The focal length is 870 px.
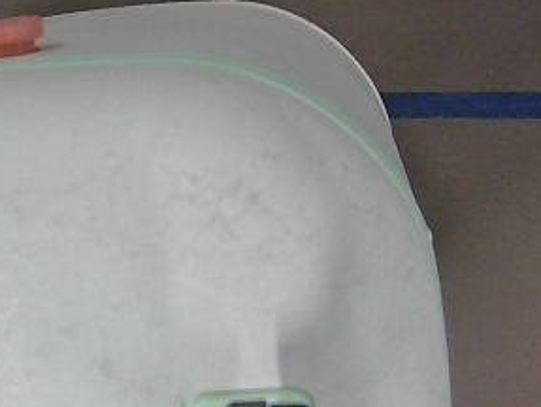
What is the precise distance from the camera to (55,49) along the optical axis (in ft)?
0.62

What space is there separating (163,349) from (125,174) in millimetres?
35

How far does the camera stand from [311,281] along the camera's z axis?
165 mm

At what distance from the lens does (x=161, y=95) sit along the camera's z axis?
0.535ft

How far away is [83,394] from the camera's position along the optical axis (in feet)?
0.56

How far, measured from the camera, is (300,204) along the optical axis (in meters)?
0.16

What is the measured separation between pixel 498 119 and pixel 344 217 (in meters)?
0.18

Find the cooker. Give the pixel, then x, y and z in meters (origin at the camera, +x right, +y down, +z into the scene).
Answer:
(29, 294), at (-0.046, 0.018, 0.166)

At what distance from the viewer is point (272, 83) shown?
6.76 inches

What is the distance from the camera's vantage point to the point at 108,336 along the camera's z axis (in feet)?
0.55

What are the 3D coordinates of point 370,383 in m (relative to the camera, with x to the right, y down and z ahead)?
(0.019, 0.034, 0.172)

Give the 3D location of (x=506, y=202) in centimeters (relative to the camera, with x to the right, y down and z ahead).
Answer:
(9.0, -0.1, 34.3)

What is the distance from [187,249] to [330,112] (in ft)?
0.13

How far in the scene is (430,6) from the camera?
319mm

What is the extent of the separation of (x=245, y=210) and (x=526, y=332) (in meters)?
0.23
